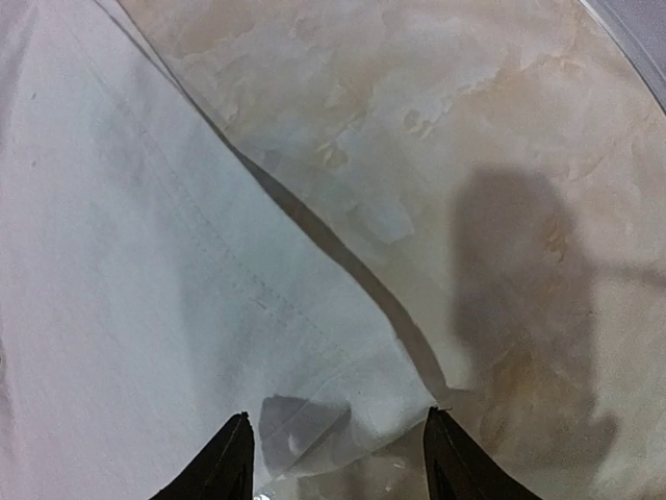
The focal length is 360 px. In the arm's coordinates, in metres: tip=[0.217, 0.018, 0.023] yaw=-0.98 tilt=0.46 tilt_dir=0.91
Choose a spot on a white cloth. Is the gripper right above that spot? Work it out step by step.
White cloth: pixel (170, 306)
Spot straight below the gripper: (345, 410)
Error right in the image: about -0.062 m
Error up in the image: about 0.033 m
Image right, in the arm's axes = (cos(yaw), sin(yaw)) = (cos(-0.98), sin(-0.98)) = (0.557, -0.830)
Image up, in the arm's axes = (-sin(yaw), cos(yaw)) = (0.830, 0.557)
Move = error right * image right + error up * image up = -0.062 * (0.557, -0.830) + 0.033 * (0.830, 0.557) = (-0.007, 0.070) m
Target = tip + move = (0.217, 0.018) + (-0.007, 0.070) = (0.210, 0.088) m
Distance to move = sqrt((-0.007)^2 + 0.070^2) = 0.070 m
Lined up (within 0.02 m)? 0.070 >= 0.02, so no
